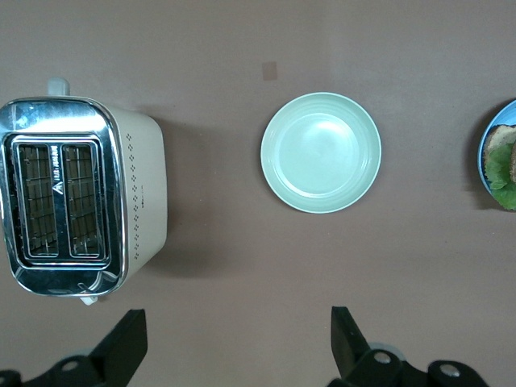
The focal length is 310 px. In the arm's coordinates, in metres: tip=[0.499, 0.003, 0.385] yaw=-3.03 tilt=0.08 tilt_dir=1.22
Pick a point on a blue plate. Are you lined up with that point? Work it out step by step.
Blue plate: at (321, 147)
Going straight down, the gripper lands at: (262, 196)
Error right in the image ≈ 0.101 m
Error up in the image ≈ 0.085 m
Image right, in the arm's axes = (cos(yaw), sin(yaw)) = (cos(-3.03), sin(-3.03)) = (-0.994, -0.111)
Image up, in the arm's axes = (-sin(yaw), cos(yaw)) = (0.111, -0.994)
Move = error right * image right + error up * image up = 0.101 * (-0.994, -0.111) + 0.085 * (0.111, -0.994) = (-0.091, -0.096) m
Goal = tip + move = (0.499, 0.003) + (-0.091, -0.096) = (0.408, -0.093) m
Distance to move = sqrt((-0.091)^2 + (-0.096)^2) = 0.132 m
Lined up (within 0.02 m)? 0.132 >= 0.02, so no
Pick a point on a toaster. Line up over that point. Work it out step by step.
Toaster: at (83, 176)
Going straight down, the gripper lands at: (262, 196)
Error right in the image ≈ -0.228 m
Error up in the image ≈ 0.054 m
Image right, in the arm's axes = (cos(yaw), sin(yaw)) = (cos(-3.03), sin(-3.03)) = (-0.994, -0.111)
Image up, in the arm's axes = (-sin(yaw), cos(yaw)) = (0.111, -0.994)
Move = error right * image right + error up * image up = -0.228 * (-0.994, -0.111) + 0.054 * (0.111, -0.994) = (0.233, -0.028) m
Goal = tip + move = (0.499, 0.003) + (0.233, -0.028) = (0.732, -0.025) m
Distance to move = sqrt(0.233^2 + (-0.028)^2) = 0.235 m
Lined up to begin with (within 0.02 m)? 0.235 >= 0.02, so no
